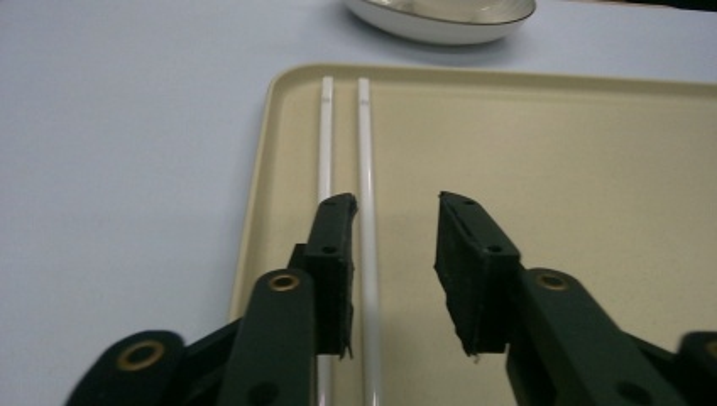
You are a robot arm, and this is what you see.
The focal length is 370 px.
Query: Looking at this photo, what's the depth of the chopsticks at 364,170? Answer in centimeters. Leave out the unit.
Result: 18.1
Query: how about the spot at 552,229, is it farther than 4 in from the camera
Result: yes
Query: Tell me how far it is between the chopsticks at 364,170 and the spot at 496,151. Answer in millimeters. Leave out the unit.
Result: 80
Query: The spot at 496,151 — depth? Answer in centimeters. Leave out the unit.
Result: 20.6
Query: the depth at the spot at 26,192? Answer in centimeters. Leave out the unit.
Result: 15.7
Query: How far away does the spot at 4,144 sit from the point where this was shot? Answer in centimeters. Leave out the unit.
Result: 17.6
